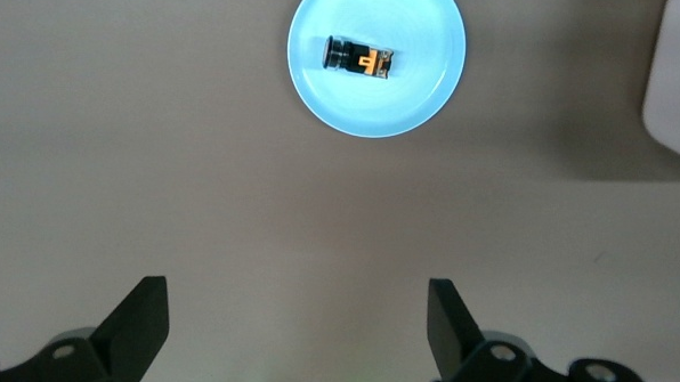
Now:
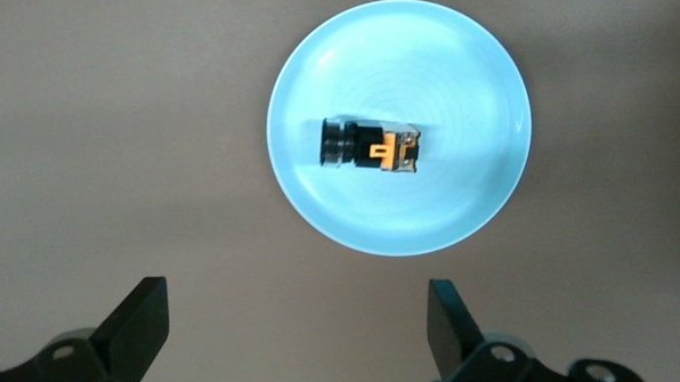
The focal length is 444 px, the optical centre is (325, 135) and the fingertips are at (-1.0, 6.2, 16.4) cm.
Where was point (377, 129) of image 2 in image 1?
[365, 47]
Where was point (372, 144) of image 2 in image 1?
[361, 56]
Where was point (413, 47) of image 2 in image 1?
out of view
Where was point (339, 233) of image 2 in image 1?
[329, 118]
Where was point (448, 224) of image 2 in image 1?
[403, 119]
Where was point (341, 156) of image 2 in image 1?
[339, 63]
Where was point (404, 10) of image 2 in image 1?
out of view
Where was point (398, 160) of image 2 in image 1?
[377, 69]
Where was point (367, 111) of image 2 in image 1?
[358, 35]
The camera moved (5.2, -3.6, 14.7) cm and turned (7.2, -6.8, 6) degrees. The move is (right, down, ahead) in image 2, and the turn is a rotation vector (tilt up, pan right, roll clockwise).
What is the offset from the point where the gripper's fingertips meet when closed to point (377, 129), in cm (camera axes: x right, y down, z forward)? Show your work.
Same point in image 1: (365, 47)
Lens distortion: small
Without the rotation = (365, 47) rotated by (-7.2, 6.8, -6) degrees = (411, 96)
Shift in x = 411 - 377 = 34 px
Pixels from centre = 411 - 325 = 86 px
Depth = (focal length * move right - pixels from centre * move ahead) / shift = (444 * 5.2 - 86 * 14.7) / 34 = (2308.8 - 1264.2) / 34 = 1044.6 / 34 = 30.7 cm
Right of the camera = (x - centre x) * depth / focal length = (377 - 325) * 30.7 / 444 = 3.6 cm
Down from the camera = (y - centre y) * depth / focal length = (129 - 135) * 30.7 / 444 = -0.4 cm
Offset = (right, down, depth) - fingertips = (3.6, -0.4, 30.7) - (-1.0, 6.2, 16.4) = (4.6, -6.6, 14.3) cm
Between the fingers? no
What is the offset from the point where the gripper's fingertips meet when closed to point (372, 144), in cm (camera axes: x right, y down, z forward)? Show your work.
Same point in image 1: (361, 56)
Lens distortion: small, but the shift is too small to rely on once the turn is undone
Estimated depth: about 29.7 cm
Right of the camera = (x - centre x) * depth / focal length = (372 - 325) * 29.7 / 444 = 3.1 cm
Down from the camera = (y - centre y) * depth / focal length = (144 - 135) * 29.7 / 444 = 0.6 cm
Offset = (right, down, depth) - fingertips = (3.1, 0.6, 29.7) - (-1.0, 6.2, 16.4) = (4.1, -5.6, 13.3) cm
Between the fingers? no
